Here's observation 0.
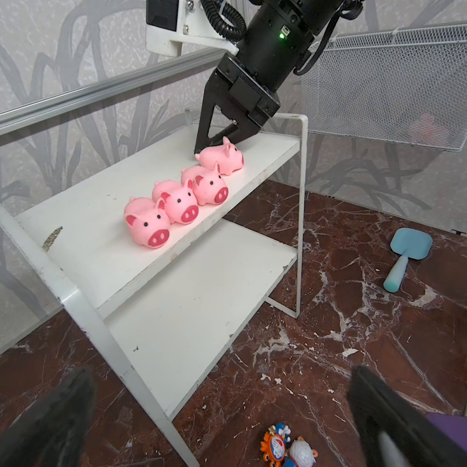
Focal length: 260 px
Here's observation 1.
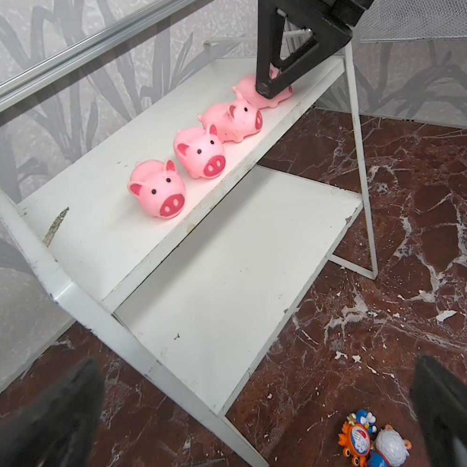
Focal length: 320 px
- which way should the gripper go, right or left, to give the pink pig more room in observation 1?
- Right
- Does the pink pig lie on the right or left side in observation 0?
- Left
